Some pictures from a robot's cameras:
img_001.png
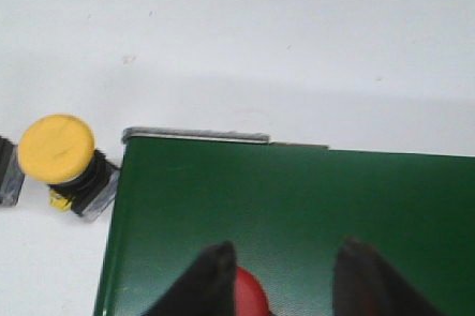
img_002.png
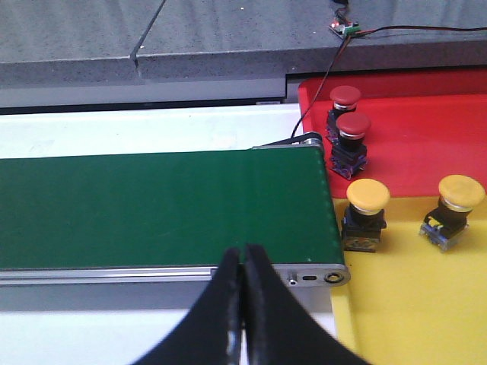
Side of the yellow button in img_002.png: right.
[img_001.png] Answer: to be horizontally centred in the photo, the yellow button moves right.
